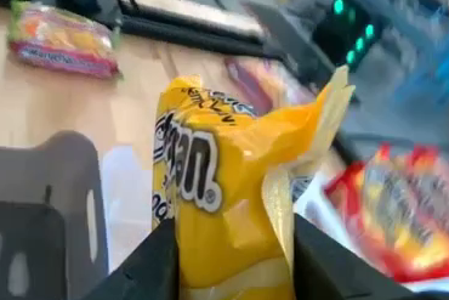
narrower than 8 inches, the packet at (57, 40)? Return a boolean.
True

Give me the depth of the packet at (57, 40). Report lengths in inches.
18.0 inches

